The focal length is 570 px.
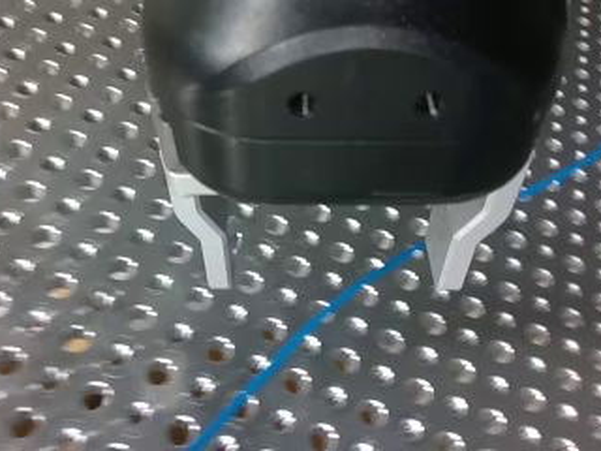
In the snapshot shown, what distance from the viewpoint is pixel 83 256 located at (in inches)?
7.67

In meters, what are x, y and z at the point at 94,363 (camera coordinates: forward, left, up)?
(0.176, 0.064, -0.043)

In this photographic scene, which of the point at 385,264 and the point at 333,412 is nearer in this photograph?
the point at 333,412

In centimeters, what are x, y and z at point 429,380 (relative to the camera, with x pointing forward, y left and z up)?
(20.3, -4.6, -5.5)

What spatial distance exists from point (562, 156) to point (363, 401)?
17.4 cm

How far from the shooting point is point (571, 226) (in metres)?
0.264

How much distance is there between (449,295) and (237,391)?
0.308ft

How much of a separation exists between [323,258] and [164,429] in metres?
0.086

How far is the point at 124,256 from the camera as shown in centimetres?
19.9

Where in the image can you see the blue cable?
(359, 282)

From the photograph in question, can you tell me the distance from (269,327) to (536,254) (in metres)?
0.126

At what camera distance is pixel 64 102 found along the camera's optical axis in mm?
231

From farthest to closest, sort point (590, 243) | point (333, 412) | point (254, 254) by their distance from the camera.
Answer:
point (590, 243), point (254, 254), point (333, 412)

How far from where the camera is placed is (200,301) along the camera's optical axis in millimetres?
197

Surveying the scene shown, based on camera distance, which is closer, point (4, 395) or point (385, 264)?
point (4, 395)

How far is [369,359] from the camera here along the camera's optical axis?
20.1 cm

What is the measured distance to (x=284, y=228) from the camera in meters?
0.223

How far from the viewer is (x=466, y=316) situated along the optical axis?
0.222 metres
